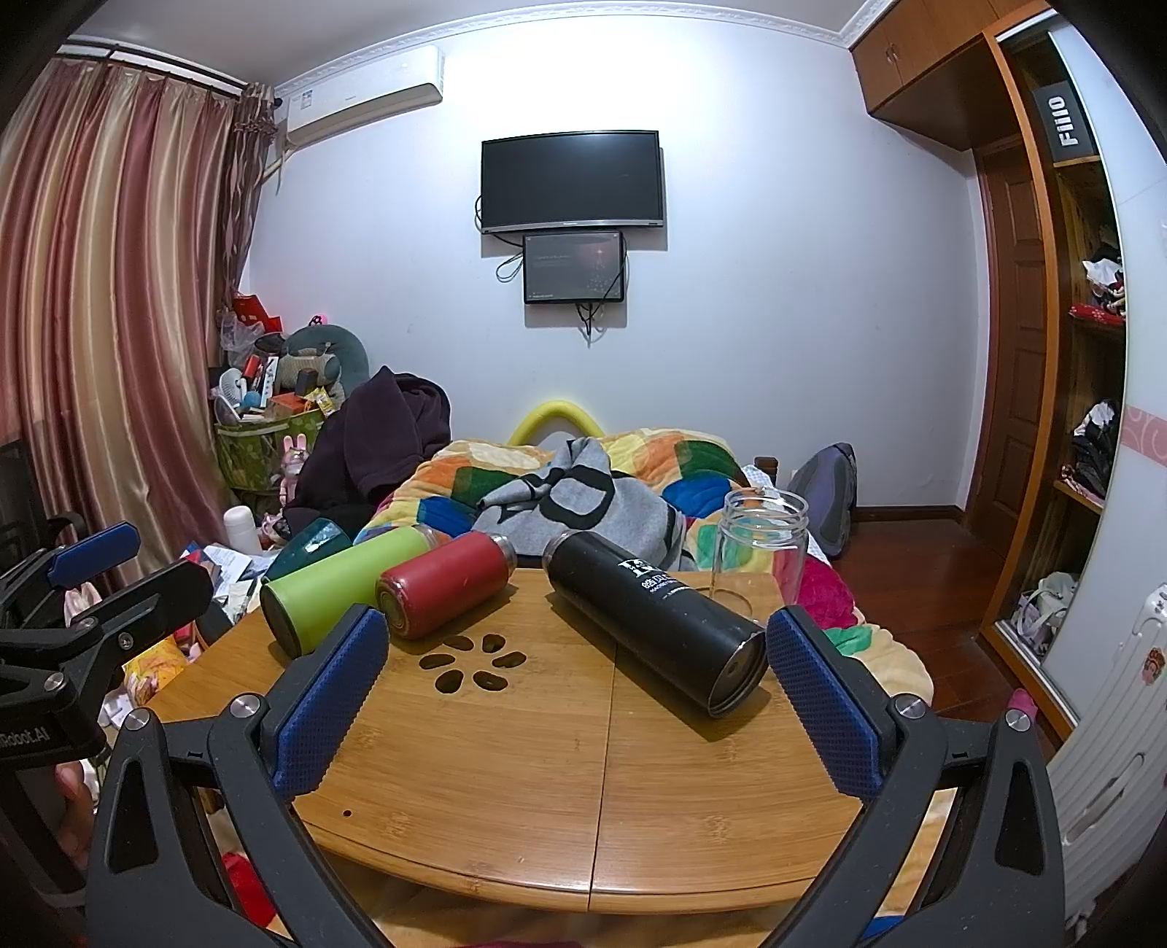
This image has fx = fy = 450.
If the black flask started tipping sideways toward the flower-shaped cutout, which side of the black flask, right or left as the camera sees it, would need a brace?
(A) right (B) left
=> B
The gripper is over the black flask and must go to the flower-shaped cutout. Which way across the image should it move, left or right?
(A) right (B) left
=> B
